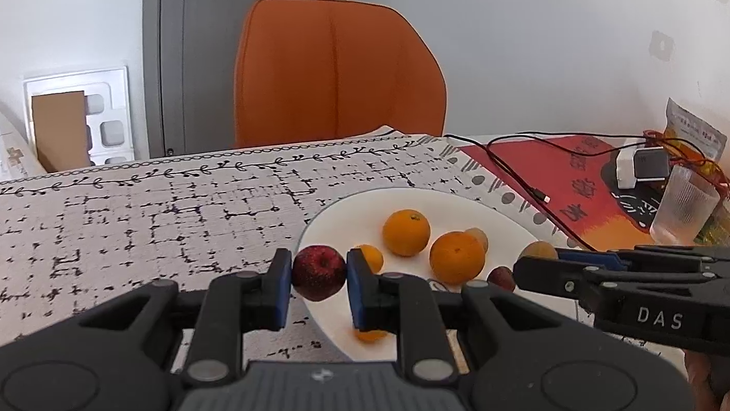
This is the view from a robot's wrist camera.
Switching sharp focus from the small dark red fruit @ [318, 272] to the small orange fruit @ [406, 231], should the focus distance move nearer or farther?
farther
Someone ordered these by distance from the lens, farthest first: the small dark red fruit @ [318, 272], then the small orange fruit @ [406, 231]. Is that wrong or correct?
wrong
